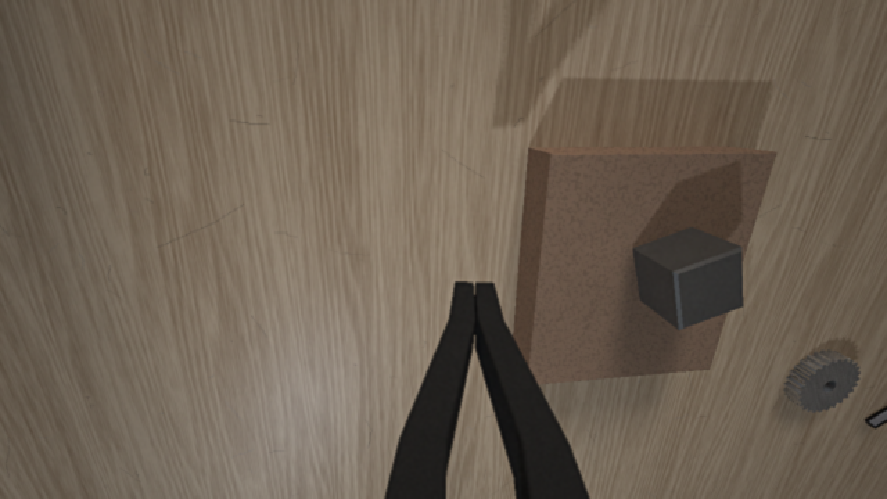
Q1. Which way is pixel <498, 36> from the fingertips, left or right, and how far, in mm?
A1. right 13mm

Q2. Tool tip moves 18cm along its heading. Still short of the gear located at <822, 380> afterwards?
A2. no

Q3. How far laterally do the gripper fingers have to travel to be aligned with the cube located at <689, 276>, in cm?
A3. right 10.4cm

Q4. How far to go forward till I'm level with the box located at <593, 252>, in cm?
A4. approximately 5.0cm

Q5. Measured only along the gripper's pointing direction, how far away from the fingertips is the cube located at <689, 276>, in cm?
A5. approximately 2.1cm

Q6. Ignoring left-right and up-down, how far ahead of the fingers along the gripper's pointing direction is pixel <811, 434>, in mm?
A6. approximately 76mm

